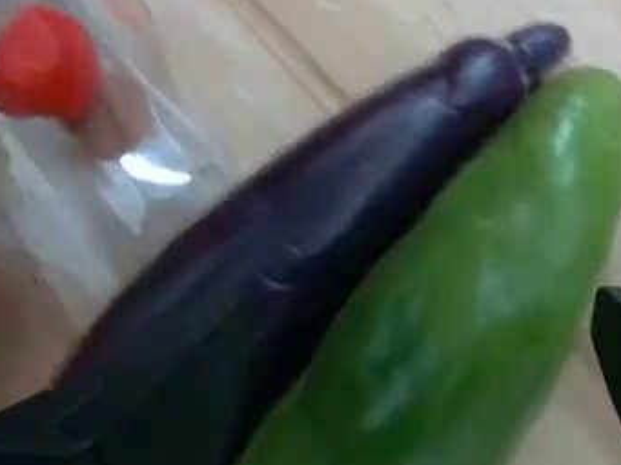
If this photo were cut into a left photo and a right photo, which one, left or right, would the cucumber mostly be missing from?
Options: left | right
left
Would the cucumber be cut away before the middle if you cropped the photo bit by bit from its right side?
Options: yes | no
yes
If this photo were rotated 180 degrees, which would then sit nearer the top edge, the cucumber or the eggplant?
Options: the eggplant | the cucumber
the cucumber
